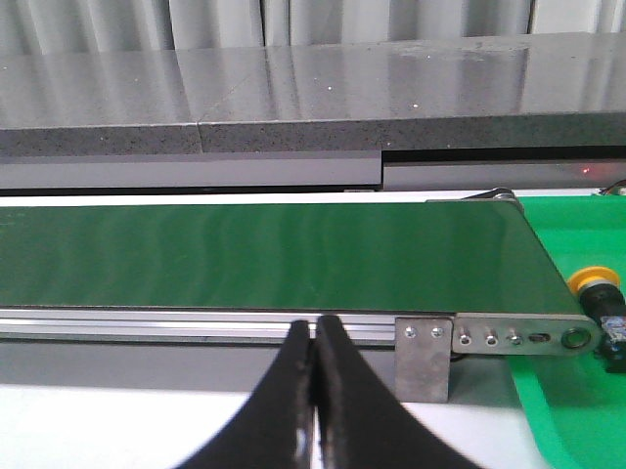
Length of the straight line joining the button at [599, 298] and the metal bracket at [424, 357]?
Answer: ~14.8 cm
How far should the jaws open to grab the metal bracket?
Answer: ~3.4 cm
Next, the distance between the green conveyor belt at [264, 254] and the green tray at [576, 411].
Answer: ~22.6 cm
